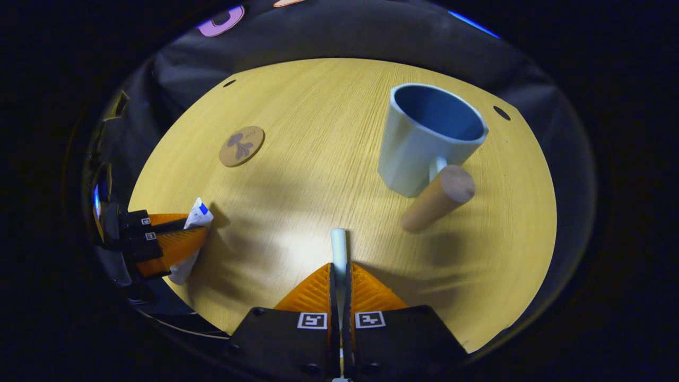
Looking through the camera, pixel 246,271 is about 15 centimetres away.
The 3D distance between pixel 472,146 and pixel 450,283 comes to 15 centimetres.
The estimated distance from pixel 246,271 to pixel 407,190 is 19 centimetres.
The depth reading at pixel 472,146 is 8 centimetres.
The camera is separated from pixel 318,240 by 16 centimetres.
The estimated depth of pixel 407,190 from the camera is 15 centimetres.
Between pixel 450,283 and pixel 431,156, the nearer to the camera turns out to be pixel 431,156.
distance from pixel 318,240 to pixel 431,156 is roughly 13 centimetres
